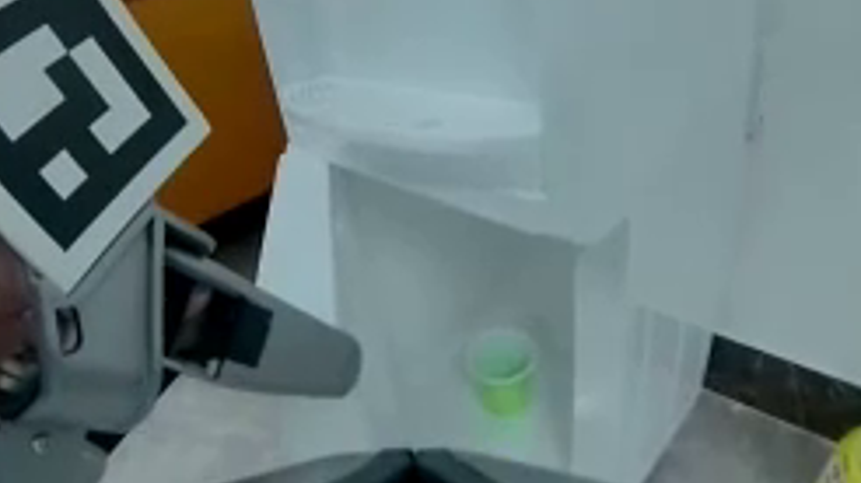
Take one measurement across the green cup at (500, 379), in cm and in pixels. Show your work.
Actual size: about 9.4 cm
Endpoints: (500, 330), (500, 418)
Size in the image = 418 - 330 = 88 px
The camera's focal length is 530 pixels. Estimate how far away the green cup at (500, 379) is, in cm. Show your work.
Distance from the camera = focal length * actual size / size in the image = 530 * 9.4 / 88 = 56.6 cm
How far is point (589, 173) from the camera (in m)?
0.240
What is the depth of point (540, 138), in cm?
25.0
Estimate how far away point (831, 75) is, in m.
0.366
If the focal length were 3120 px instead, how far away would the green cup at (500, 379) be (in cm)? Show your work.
Distance from the camera = focal length * actual size / size in the image = 3120 * 9.4 / 88 = 333.3 cm
